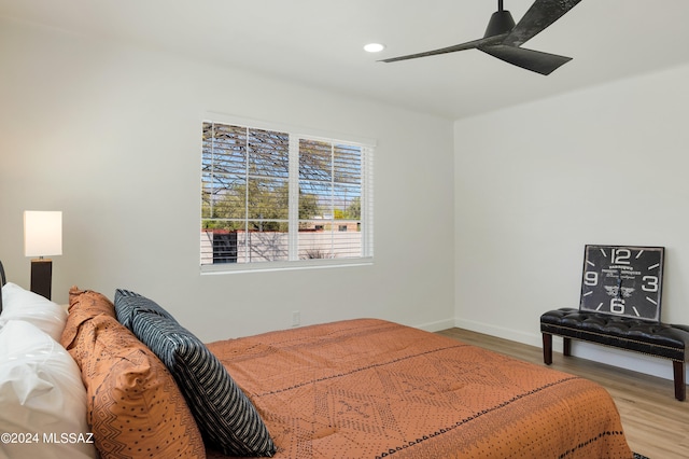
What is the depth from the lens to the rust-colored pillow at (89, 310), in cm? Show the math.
Edge pixels: (73, 286), (73, 347)
Actual size parallel to the image plane ≈ 24.8 cm
Size in the image = 347 − 286 = 61 px
Focal length ≈ 430 px
Distance from the camera = focal length × actual size / size in the image = 430 × 24.8 / 61 = 174.8 cm
